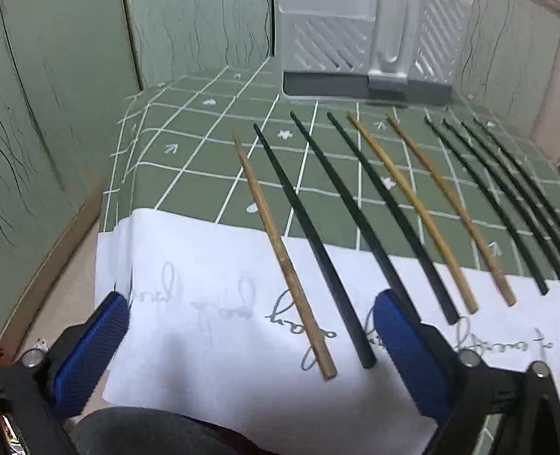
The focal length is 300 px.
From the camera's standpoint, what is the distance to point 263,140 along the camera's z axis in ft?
0.89

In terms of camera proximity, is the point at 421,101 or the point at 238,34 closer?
the point at 421,101

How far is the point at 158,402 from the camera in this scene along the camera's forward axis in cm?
13.8

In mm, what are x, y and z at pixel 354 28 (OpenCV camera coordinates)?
(86, -212, 267)

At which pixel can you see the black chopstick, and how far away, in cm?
(313, 245), 19.3 cm

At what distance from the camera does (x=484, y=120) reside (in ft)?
1.17

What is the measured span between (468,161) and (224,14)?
727 millimetres

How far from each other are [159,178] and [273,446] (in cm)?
20.9

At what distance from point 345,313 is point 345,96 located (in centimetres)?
27.1

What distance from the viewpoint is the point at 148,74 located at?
0.82 meters

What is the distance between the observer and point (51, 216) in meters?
0.58

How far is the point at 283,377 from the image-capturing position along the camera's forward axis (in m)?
0.14

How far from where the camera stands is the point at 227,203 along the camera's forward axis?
21.5cm

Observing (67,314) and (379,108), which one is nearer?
(379,108)

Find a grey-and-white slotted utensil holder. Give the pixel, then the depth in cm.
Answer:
(367, 49), 28.6 cm

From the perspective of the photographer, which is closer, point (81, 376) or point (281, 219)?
point (81, 376)

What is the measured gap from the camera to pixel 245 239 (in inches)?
7.61

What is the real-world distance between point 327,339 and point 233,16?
0.82 metres

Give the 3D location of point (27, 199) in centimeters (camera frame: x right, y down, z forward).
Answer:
(-56.3, -5.6, 49.7)
